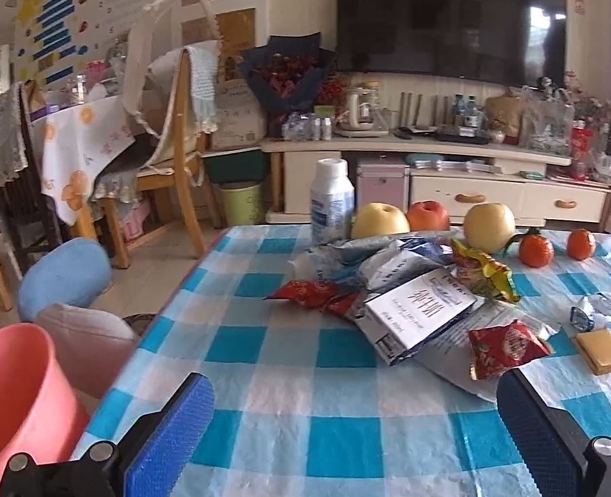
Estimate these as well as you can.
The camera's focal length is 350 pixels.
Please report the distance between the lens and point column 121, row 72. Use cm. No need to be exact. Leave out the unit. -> 115
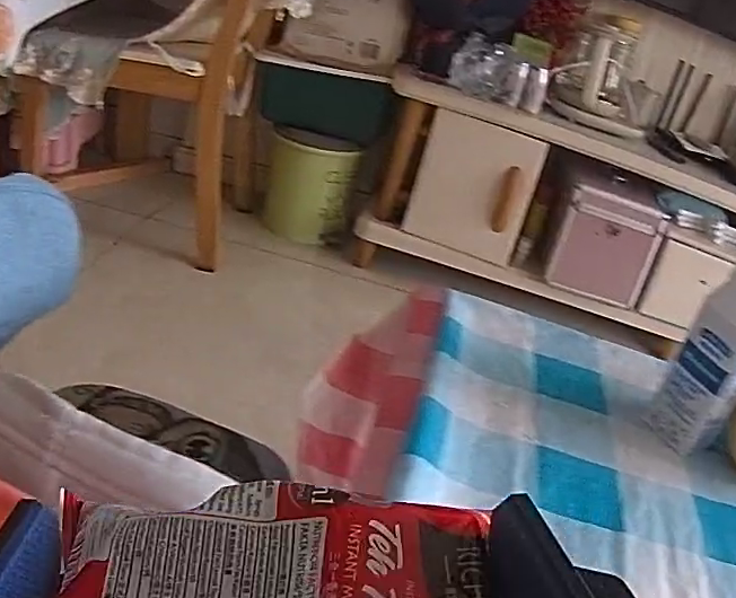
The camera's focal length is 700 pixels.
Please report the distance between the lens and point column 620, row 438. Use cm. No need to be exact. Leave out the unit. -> 43
